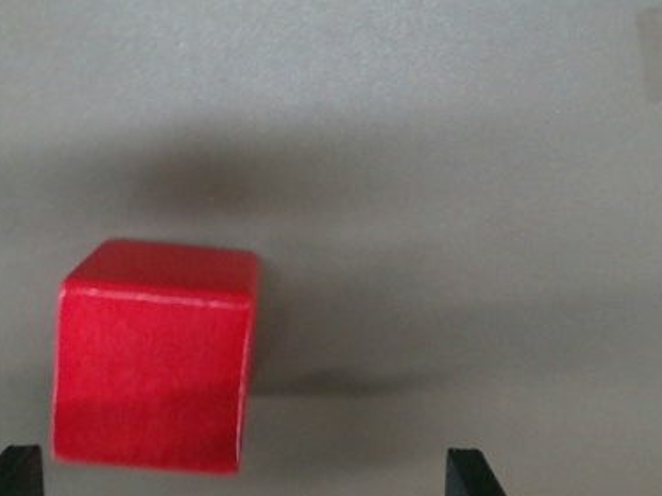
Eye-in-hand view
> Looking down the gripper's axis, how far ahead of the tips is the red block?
Approx. 14 mm.
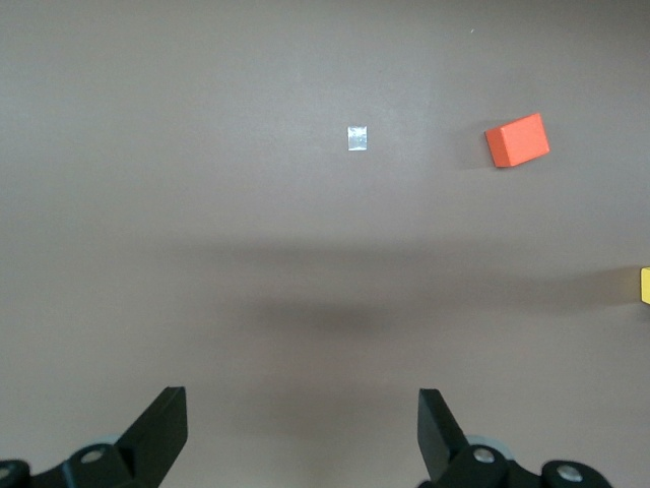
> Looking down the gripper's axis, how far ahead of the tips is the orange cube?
Approx. 320 mm.
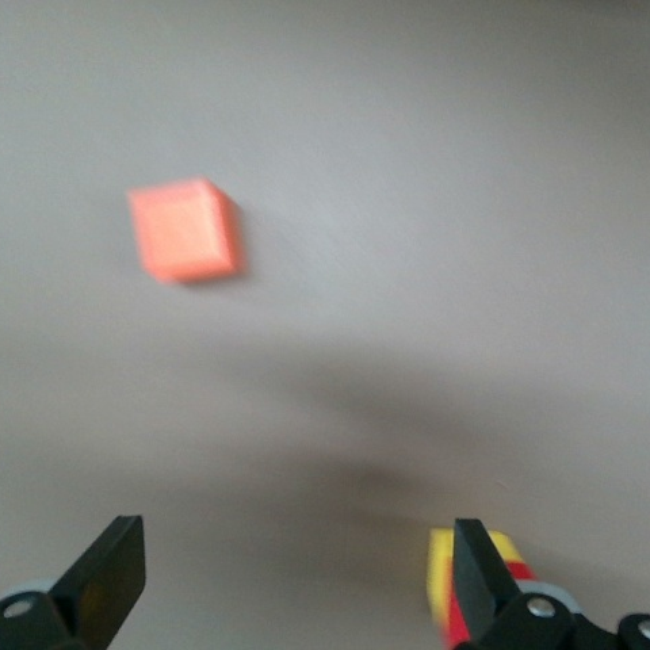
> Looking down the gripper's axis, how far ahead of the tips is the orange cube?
Approx. 160 mm.
